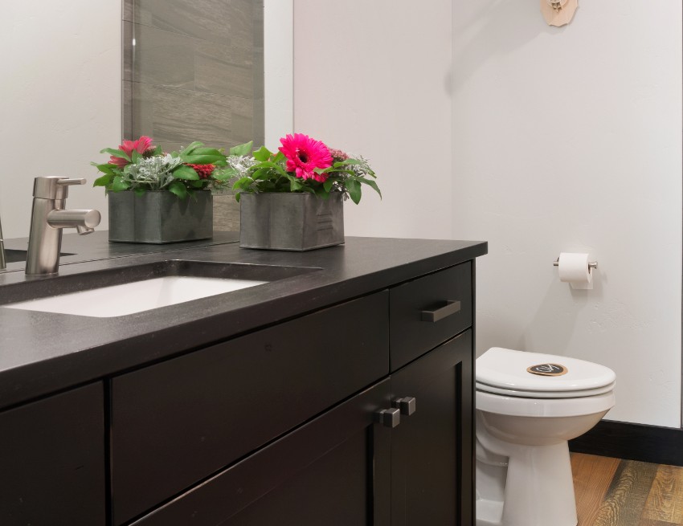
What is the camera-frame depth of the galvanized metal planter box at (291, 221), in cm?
134.4
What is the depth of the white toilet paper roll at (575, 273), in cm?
252.1
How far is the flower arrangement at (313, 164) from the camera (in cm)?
135.5
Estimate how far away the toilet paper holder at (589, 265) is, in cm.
257.6
